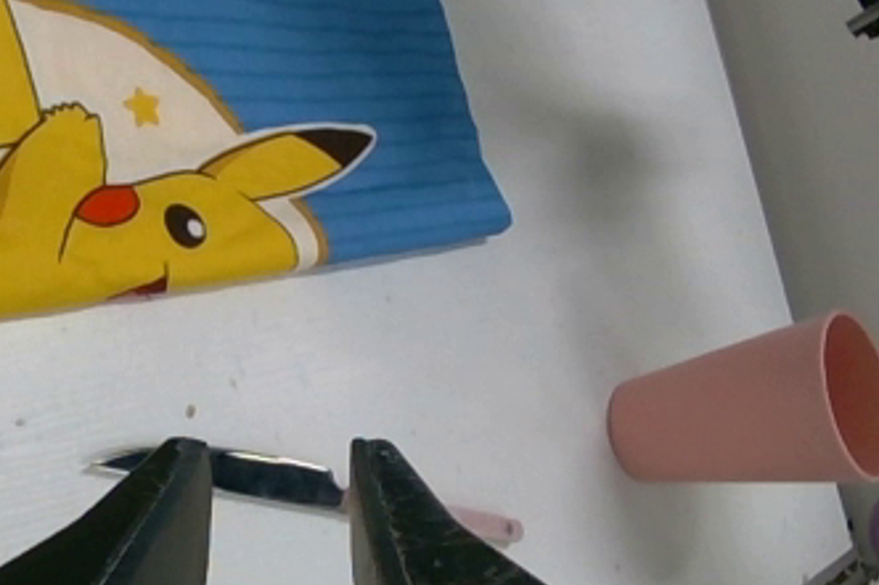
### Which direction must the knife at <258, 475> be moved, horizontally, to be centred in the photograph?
right

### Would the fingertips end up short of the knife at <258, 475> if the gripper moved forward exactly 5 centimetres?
Yep

